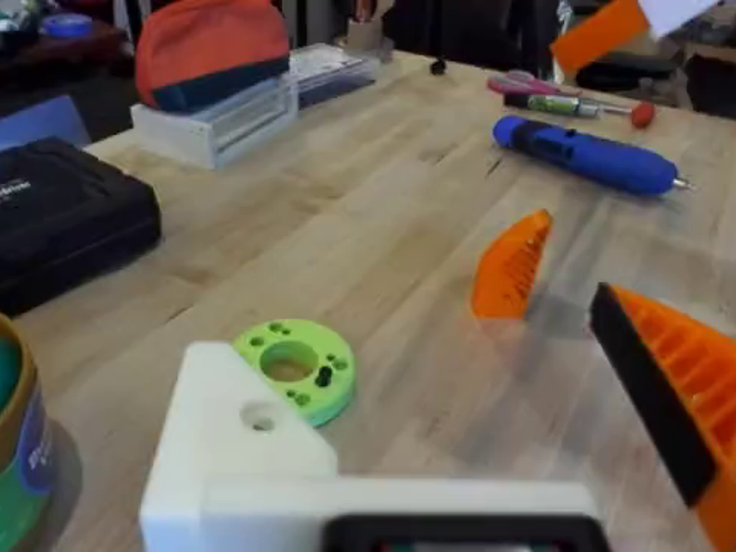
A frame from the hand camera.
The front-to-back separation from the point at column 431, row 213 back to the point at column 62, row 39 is 30.6 inches.
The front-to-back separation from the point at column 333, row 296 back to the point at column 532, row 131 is 8.4 inches.
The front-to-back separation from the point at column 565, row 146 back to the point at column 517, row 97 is 6.9 inches.
